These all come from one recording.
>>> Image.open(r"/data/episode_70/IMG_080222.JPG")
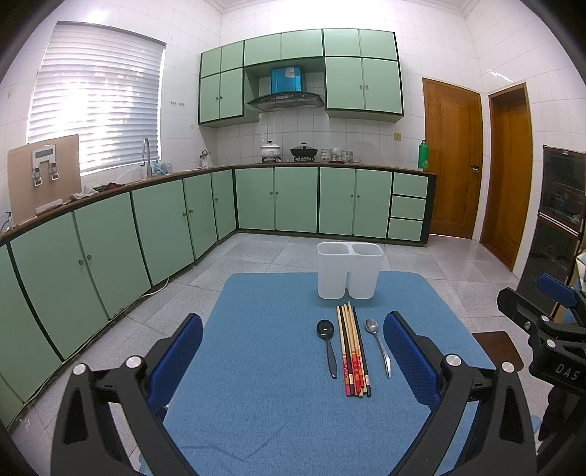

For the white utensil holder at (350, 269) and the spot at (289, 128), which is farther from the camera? the spot at (289, 128)
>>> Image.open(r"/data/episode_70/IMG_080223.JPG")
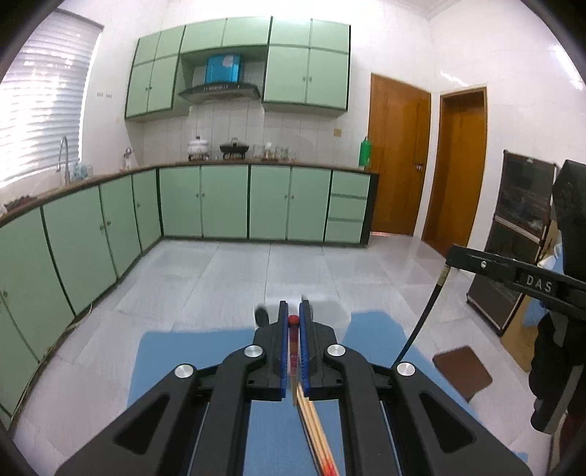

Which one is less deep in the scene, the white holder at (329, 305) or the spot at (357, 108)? the white holder at (329, 305)
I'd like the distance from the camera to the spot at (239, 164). 1.84 meters
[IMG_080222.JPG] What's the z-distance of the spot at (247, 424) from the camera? 0.24 meters
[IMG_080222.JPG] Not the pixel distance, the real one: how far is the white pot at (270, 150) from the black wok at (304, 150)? 0.39 meters
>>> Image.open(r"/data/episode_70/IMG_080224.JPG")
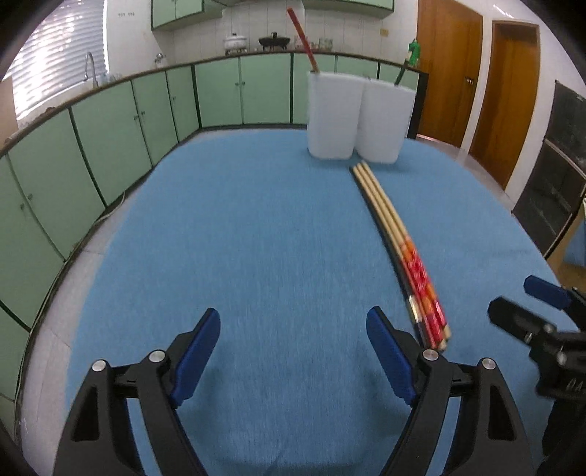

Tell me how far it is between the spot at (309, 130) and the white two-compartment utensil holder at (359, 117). 0.07 meters
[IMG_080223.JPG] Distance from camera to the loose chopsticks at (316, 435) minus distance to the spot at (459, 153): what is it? -1.72 meters
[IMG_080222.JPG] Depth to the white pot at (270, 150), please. 2.32 meters
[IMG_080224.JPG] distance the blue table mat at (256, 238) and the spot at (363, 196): 0.13 meters
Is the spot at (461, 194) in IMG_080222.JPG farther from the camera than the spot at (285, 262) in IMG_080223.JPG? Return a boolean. true
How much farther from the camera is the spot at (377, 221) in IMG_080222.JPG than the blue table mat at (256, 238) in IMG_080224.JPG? 1.94 meters
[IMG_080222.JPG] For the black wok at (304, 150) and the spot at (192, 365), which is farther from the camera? the black wok at (304, 150)
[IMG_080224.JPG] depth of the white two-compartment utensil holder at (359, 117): 0.26 meters
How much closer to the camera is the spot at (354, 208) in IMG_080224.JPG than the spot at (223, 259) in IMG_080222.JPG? 1.71 meters
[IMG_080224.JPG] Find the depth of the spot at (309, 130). 0.28 meters
